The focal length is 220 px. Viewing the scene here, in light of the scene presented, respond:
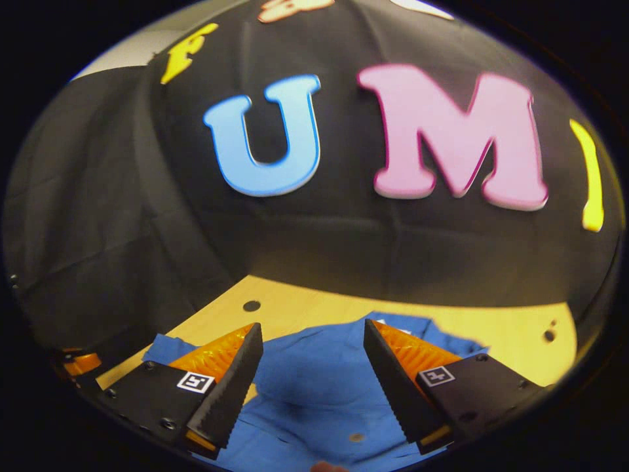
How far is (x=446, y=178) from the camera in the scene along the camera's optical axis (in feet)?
1.062

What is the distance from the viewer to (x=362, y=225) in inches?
17.68

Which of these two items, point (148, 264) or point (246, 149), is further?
point (148, 264)

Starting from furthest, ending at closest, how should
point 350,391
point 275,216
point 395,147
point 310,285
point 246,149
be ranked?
1. point 310,285
2. point 275,216
3. point 246,149
4. point 395,147
5. point 350,391

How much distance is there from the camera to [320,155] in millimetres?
403

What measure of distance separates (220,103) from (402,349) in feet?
2.042

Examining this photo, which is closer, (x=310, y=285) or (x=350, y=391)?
(x=350, y=391)

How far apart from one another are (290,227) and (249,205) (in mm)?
135

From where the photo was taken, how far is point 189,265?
0.718m

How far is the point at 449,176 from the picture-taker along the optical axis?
12.52 inches

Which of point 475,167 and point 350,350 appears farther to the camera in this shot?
point 350,350

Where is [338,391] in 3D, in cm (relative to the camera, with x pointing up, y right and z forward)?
(-30.7, 4.5, 27.1)

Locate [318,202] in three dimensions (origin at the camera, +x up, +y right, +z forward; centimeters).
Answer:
(8.5, 0.8, 46.2)

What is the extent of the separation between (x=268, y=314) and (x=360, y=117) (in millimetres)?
579

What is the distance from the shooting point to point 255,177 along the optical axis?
1.582 ft

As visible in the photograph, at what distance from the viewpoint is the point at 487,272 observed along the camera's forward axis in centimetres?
35.9

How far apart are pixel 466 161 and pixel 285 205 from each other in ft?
1.358

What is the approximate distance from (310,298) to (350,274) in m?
0.151

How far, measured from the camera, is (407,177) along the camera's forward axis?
35.8 cm

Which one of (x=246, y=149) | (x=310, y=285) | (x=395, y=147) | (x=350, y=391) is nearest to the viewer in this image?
(x=350, y=391)

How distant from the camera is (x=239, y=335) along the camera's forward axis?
118 mm

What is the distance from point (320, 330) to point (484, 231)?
441mm

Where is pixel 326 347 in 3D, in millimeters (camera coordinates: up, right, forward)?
(-272, 28, 397)
